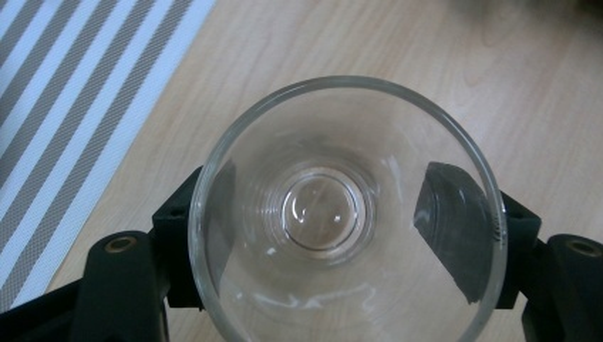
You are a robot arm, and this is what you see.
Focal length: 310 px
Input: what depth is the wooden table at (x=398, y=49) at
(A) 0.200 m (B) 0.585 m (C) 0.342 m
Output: (A) 0.200 m
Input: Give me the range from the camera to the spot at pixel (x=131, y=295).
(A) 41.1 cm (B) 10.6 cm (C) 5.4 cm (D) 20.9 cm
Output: (C) 5.4 cm
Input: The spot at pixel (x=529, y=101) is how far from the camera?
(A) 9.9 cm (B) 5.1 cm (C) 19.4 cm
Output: (C) 19.4 cm
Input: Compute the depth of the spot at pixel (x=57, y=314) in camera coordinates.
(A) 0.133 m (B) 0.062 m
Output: (B) 0.062 m
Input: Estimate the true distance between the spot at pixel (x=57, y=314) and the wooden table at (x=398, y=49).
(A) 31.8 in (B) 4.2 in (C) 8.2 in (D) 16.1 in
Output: (C) 8.2 in
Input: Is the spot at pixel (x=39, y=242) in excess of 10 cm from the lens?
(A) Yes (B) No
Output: (A) Yes
